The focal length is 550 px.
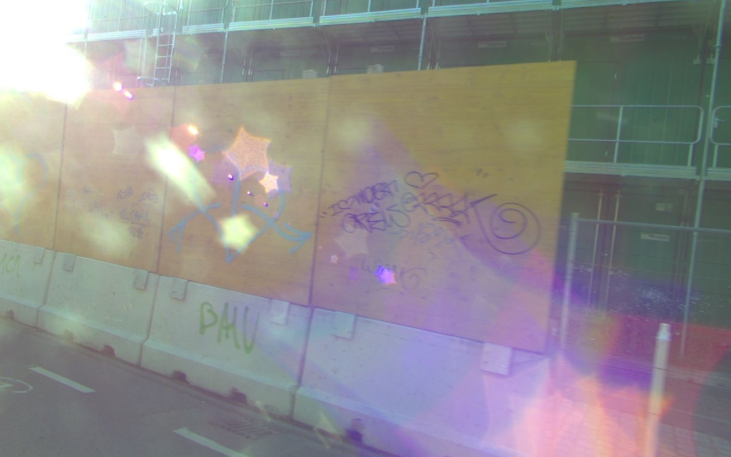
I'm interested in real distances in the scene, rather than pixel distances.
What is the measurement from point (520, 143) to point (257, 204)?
8.09ft

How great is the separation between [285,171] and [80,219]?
3.18m

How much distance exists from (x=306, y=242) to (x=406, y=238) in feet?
3.18

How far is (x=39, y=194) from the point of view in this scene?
7002 millimetres

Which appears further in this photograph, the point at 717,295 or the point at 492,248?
the point at 717,295

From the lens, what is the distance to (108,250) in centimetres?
630

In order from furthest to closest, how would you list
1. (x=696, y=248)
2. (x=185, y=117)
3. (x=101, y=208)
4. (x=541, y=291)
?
(x=696, y=248)
(x=101, y=208)
(x=185, y=117)
(x=541, y=291)

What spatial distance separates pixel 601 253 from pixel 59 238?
948 cm

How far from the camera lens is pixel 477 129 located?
4382 millimetres

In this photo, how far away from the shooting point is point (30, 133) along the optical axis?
23.3 feet

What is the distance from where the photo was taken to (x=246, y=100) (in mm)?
5407

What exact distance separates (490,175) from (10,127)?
6804mm

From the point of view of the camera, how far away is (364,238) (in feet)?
15.7

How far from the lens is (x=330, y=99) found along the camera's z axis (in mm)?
4958

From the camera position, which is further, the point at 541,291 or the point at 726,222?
the point at 726,222

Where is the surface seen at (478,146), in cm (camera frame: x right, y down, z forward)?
(86, -61, 440)

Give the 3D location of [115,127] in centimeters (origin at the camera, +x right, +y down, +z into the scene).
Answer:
(-302, -117, 637)

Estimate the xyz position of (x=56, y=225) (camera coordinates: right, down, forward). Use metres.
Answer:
(-4.05, -0.04, 6.82)

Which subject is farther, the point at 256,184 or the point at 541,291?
the point at 256,184

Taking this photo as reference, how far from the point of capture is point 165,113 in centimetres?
592

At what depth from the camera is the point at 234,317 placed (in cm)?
533

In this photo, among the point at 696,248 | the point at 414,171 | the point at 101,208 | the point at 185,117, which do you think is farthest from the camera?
the point at 696,248

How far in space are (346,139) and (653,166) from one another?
8041 millimetres
